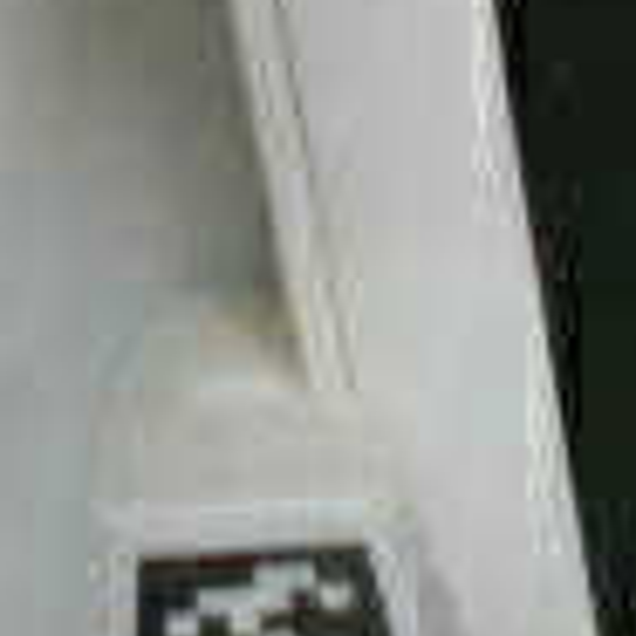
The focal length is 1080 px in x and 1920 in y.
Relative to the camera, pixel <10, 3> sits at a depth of 13 centimeters.
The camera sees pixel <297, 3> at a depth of 11 centimeters.
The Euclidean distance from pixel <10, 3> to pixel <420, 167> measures 5 centimeters.
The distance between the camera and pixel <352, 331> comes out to 11 centimeters.
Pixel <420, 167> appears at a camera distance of 11 centimeters.
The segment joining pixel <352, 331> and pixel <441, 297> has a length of 1 centimeter.
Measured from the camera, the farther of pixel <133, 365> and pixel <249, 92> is pixel <133, 365>.
